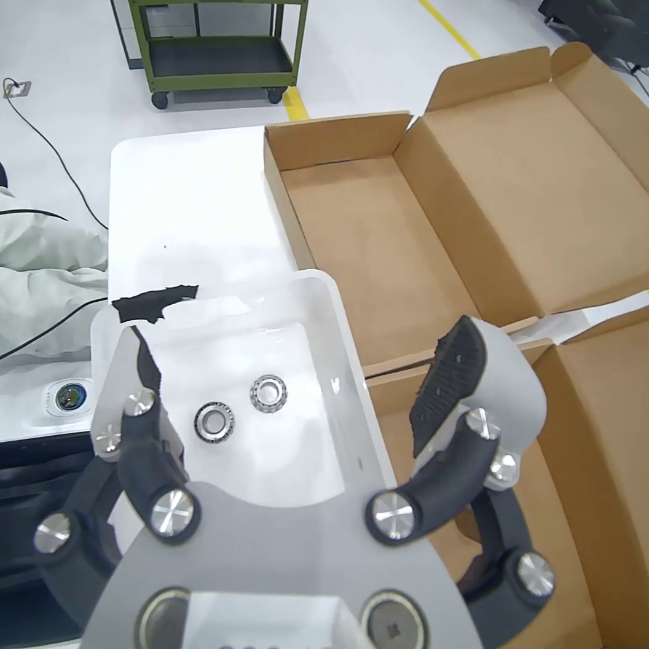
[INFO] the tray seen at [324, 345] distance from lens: 288 mm
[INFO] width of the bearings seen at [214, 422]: 37 mm
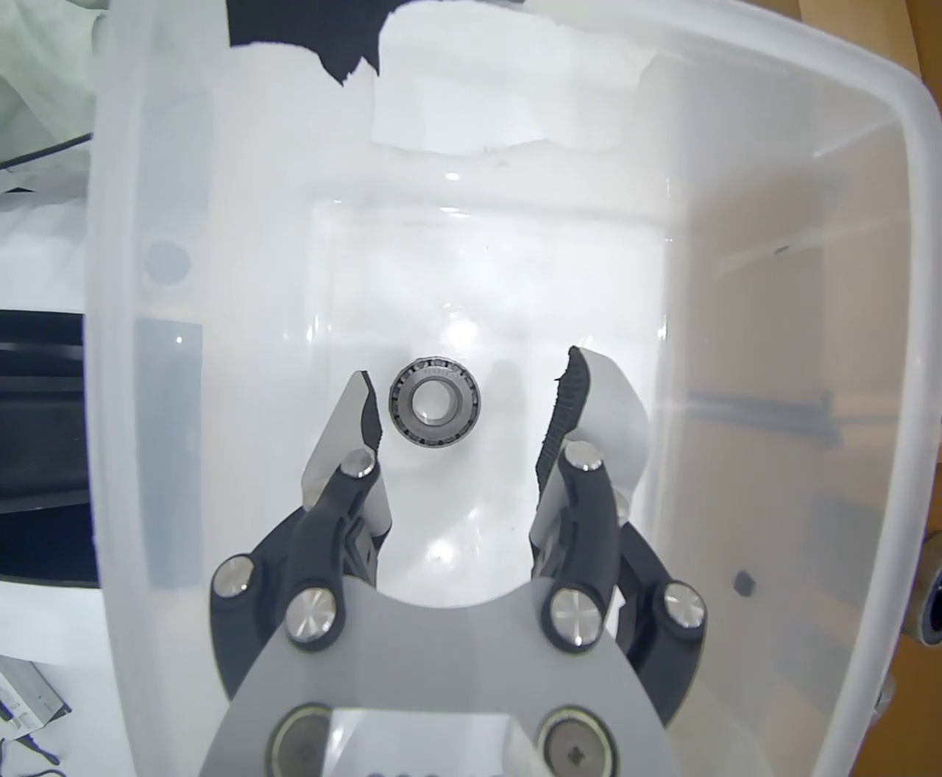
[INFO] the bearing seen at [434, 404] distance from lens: 154 mm
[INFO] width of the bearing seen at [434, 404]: 37 mm
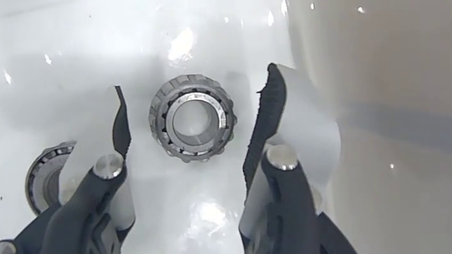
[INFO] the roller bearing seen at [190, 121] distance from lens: 134 mm
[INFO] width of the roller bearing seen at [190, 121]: 35 mm
